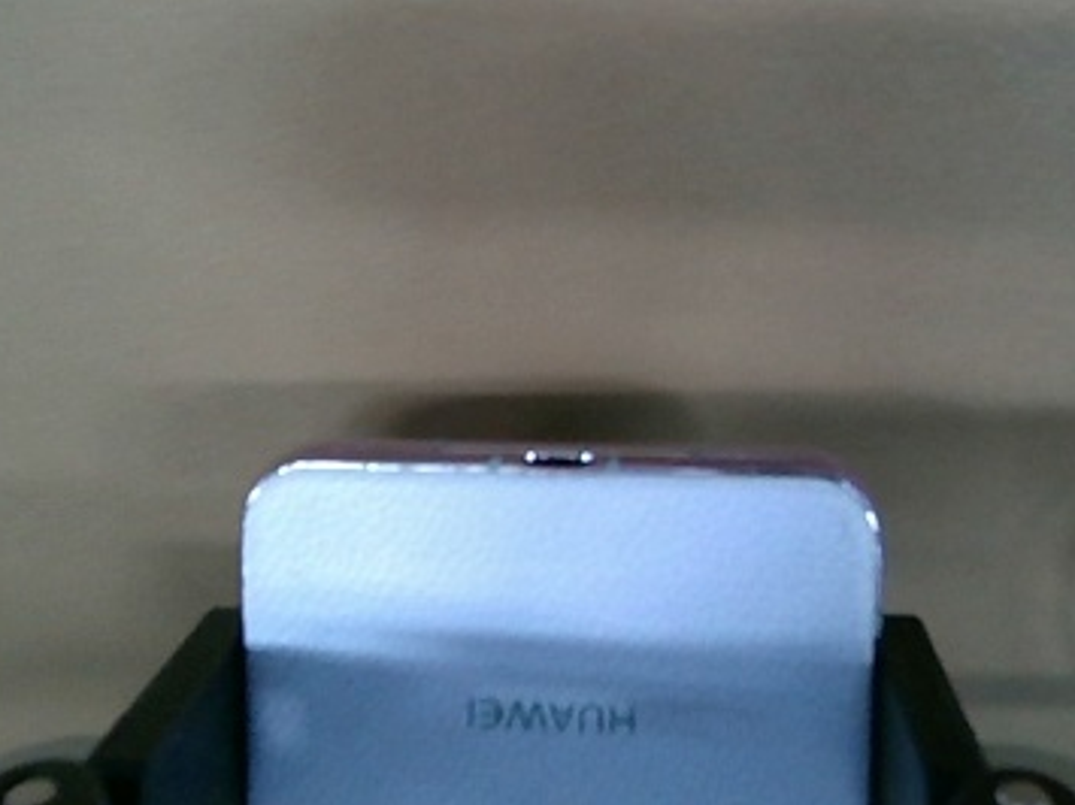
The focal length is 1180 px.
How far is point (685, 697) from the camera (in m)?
0.131
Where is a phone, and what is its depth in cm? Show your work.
Pixel: (561, 682)
Endpoints: (249, 697), (867, 697)
Apparent size = 867 - 249 = 618 px
Physical size ~ 7.0 cm
Distance = focal length * physical size / apparent size = 1180 * 7.0 / 618 = 13.4 cm
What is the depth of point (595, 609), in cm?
13.1
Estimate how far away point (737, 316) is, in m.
0.170
